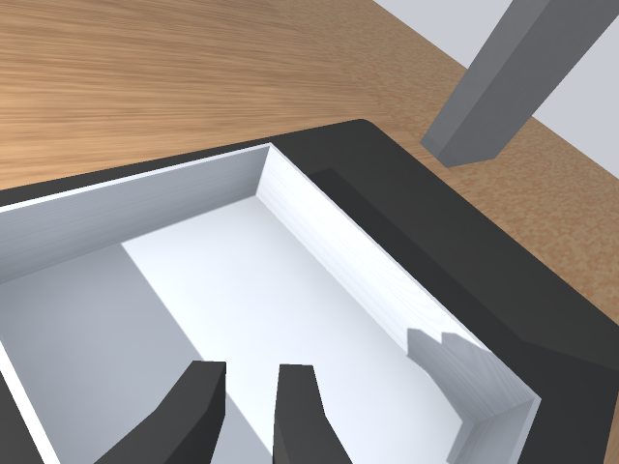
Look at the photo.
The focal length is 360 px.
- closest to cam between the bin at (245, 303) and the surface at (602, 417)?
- the bin at (245, 303)
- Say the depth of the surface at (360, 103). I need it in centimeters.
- 51.2cm
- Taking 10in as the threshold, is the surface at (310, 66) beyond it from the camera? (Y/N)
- Y
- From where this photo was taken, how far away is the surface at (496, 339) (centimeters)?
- 29.0cm
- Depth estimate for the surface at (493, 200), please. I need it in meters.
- 2.329m
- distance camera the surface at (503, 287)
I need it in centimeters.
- 33.9cm
